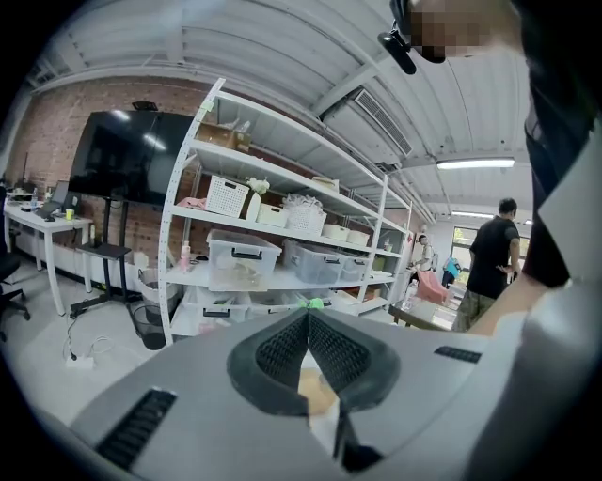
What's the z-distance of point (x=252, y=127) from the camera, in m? 1.016 meters
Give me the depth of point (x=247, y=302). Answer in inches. 36.1 inches
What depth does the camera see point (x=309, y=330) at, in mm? 102 millimeters
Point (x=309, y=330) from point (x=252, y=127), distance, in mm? 1480 millimeters
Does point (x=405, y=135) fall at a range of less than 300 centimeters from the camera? yes
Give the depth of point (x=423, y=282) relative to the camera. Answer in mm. 2012 millimeters
